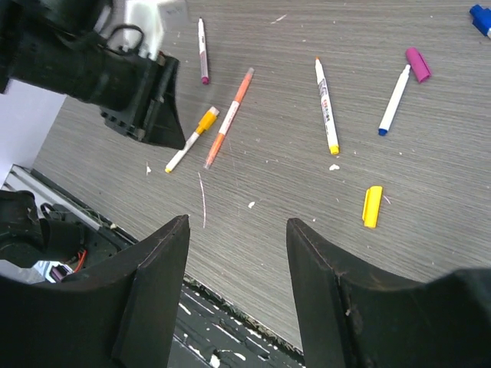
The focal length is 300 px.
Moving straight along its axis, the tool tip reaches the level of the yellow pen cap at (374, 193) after 10.6 cm.
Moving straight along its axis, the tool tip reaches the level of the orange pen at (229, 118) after 25.5 cm.
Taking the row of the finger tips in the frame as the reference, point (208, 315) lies below it.
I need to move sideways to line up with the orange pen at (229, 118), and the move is 1.5 cm left.
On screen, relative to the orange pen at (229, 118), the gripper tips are lower.
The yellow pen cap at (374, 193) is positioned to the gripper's right.
